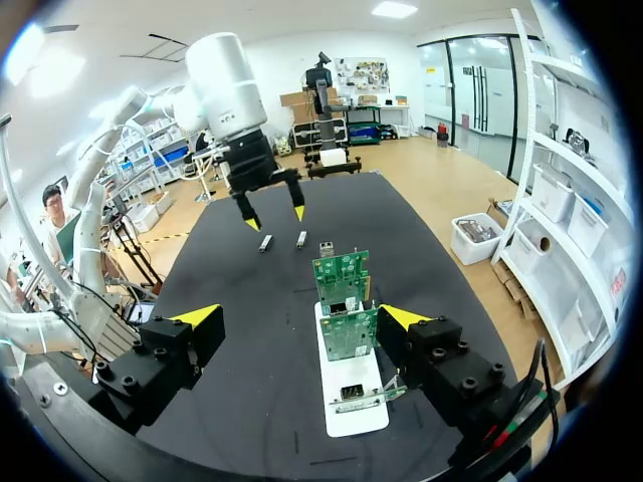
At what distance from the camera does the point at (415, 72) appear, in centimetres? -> 280.6 centimetres
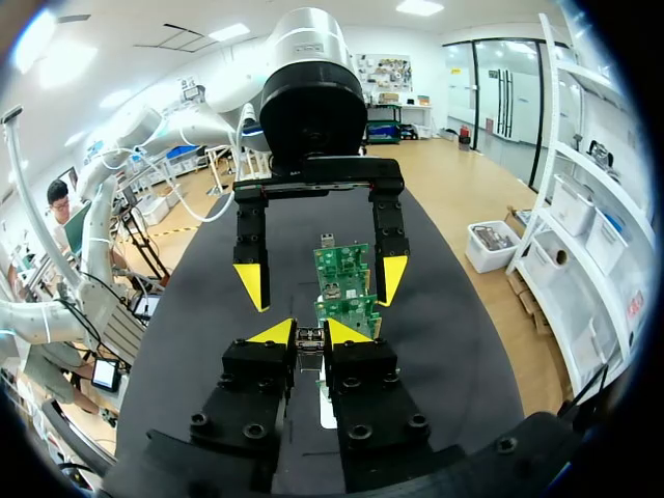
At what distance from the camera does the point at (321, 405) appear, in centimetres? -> 23.1 centimetres
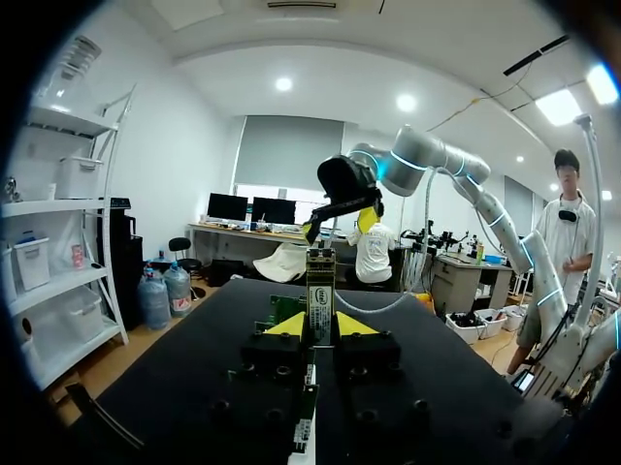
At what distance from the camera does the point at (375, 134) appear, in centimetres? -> 291.5 centimetres
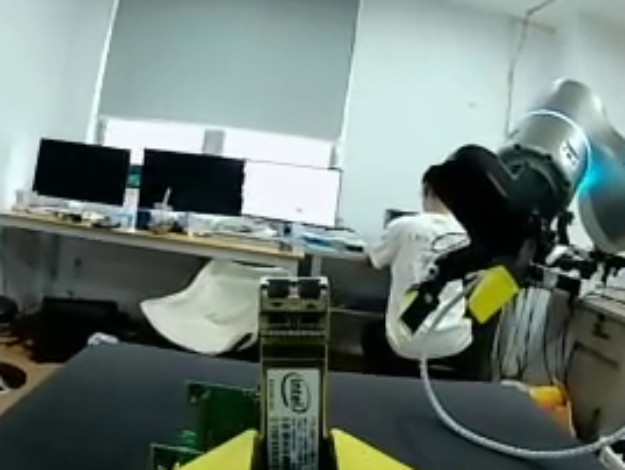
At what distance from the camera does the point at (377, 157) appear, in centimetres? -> 304.9 centimetres
